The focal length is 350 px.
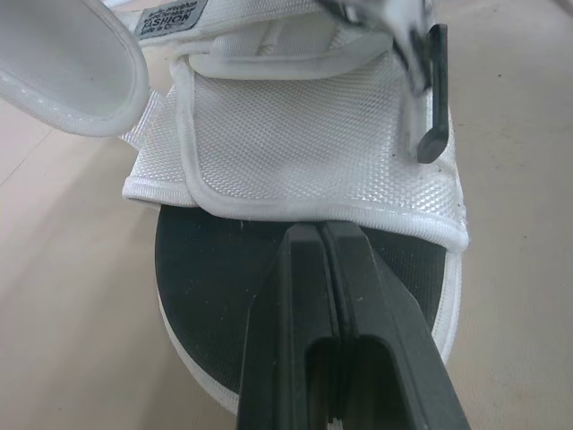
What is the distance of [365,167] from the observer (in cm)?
9.7

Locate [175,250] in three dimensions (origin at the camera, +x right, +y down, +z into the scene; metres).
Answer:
(-0.038, 0.012, 0.119)

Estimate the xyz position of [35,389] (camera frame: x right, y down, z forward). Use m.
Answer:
(-0.076, 0.053, 0.104)

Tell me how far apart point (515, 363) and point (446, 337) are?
0.050 ft

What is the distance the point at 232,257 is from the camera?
0.108 metres

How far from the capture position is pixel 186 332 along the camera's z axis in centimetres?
10.3

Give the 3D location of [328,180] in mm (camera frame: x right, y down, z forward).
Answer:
(11, -9, 99)

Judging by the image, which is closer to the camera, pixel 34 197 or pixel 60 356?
pixel 60 356

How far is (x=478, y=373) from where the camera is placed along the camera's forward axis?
0.079 meters

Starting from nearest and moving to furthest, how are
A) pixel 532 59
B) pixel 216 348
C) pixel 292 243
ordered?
pixel 292 243 < pixel 216 348 < pixel 532 59

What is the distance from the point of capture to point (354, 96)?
0.362 ft

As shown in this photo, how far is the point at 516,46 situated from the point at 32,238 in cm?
23.5

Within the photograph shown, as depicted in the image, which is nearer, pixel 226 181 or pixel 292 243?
pixel 292 243

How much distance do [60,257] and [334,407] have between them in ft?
0.398

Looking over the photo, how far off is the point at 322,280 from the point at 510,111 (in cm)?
11.8

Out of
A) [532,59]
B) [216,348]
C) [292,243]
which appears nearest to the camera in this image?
[292,243]

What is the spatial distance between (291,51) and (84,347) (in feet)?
0.372

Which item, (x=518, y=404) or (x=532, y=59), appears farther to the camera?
(x=532, y=59)

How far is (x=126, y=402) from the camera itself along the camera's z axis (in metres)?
0.092

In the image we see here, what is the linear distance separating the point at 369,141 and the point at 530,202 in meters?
0.053

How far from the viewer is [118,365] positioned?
9.9 centimetres

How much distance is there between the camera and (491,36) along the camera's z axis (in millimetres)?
175

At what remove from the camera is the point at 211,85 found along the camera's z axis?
0.448 ft
